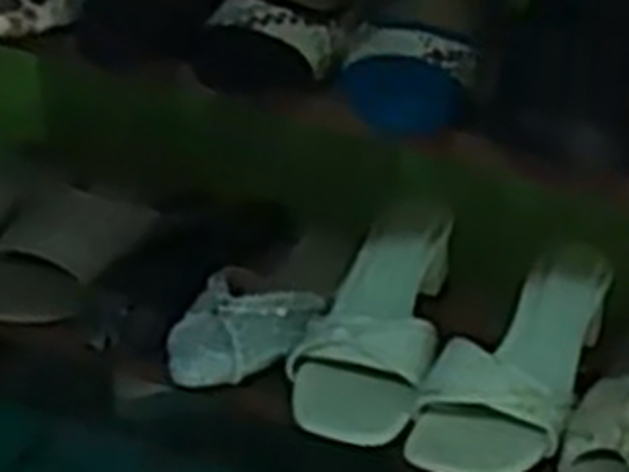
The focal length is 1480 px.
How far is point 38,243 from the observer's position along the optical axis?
1089 millimetres

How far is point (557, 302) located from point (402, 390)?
0.427 feet

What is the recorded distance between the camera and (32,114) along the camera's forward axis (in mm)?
1404

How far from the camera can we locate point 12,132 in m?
1.384

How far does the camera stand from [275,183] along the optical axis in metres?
1.265

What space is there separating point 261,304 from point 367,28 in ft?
0.789

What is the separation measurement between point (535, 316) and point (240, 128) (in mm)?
386

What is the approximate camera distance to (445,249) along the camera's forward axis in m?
1.105

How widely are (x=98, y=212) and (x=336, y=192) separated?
0.220 m

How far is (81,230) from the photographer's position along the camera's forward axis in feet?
3.635

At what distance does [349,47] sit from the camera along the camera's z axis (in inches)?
33.75

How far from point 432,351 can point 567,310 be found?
0.338 feet

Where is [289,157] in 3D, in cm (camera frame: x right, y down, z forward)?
(-2.1, -6.7, 126.4)

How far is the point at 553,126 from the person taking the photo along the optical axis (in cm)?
77.5

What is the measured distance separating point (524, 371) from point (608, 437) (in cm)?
8.4

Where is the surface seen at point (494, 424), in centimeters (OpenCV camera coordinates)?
(11.5, 12.0, 94.6)

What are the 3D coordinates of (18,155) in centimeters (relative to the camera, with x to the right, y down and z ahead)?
(-26.7, -7.4, 138.9)

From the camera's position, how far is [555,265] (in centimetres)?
103.8
